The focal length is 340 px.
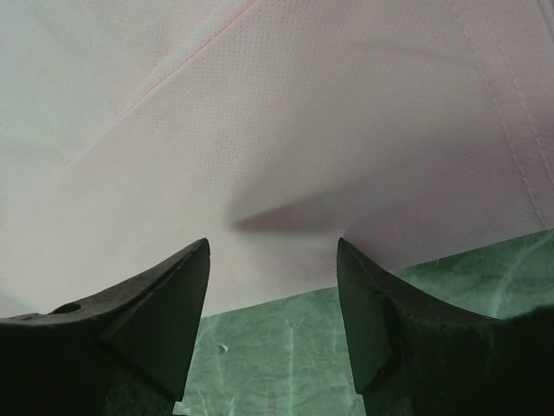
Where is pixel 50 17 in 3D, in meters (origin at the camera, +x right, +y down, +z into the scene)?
(-0.106, -0.086, 0.153)

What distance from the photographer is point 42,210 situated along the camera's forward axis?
0.22 m

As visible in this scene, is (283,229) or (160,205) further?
(160,205)

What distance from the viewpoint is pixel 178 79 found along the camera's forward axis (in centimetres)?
14.5

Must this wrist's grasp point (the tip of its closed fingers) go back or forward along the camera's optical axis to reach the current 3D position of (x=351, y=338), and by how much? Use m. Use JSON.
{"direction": "back", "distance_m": 0.035}

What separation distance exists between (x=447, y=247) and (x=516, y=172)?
37 millimetres

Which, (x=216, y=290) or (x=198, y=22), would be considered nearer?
(x=198, y=22)

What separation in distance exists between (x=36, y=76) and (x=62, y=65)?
0.02 meters

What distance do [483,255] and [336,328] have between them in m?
0.08

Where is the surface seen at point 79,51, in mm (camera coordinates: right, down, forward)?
(-95, -72, 156)

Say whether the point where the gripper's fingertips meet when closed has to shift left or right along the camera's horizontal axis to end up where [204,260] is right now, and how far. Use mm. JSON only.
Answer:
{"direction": "left", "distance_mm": 27}

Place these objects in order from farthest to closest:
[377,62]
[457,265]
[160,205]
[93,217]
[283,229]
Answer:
[93,217]
[160,205]
[283,229]
[457,265]
[377,62]

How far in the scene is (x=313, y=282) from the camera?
168mm

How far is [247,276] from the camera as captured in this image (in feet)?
0.59

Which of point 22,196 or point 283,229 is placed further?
point 22,196

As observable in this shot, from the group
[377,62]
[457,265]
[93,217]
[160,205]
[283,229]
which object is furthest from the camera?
[93,217]

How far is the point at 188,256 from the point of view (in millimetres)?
118

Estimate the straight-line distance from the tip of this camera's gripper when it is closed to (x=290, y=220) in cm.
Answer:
1.6

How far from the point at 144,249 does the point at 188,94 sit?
0.10 metres

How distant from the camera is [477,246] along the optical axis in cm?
13.2

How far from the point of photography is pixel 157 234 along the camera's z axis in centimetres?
19.1

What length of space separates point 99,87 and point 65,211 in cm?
9.2

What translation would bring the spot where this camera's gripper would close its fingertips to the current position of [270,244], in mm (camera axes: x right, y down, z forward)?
(-1, 0, 17)

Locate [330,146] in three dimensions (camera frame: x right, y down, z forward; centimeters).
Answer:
(1.8, -2.4, 13.5)

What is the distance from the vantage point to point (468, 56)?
10.6 centimetres

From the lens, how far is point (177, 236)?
186 mm

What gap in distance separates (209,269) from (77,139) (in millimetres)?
106
